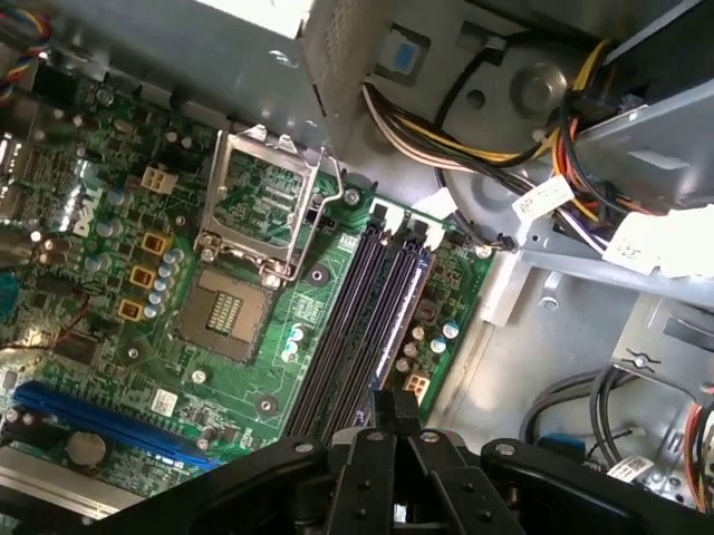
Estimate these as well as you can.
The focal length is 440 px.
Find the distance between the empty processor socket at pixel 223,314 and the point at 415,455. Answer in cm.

14.7 centimeters

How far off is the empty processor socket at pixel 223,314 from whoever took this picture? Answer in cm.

22.8 centimeters

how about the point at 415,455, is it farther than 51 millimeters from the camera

Yep

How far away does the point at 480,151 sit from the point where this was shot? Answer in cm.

22.0 centimeters

